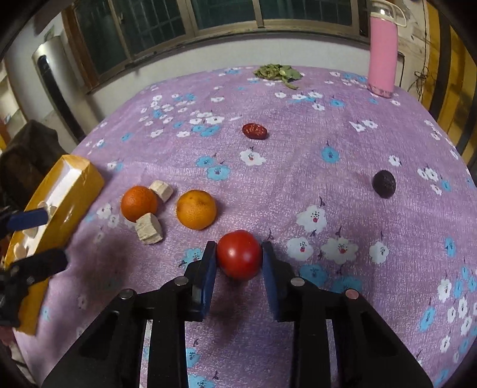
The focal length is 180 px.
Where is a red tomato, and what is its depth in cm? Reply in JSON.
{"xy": [238, 258], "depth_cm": 10.3}
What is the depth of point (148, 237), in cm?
12.9
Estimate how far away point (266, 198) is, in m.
0.150
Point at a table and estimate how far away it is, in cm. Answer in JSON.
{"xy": [298, 167], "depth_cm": 16.5}
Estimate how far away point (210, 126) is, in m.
0.237
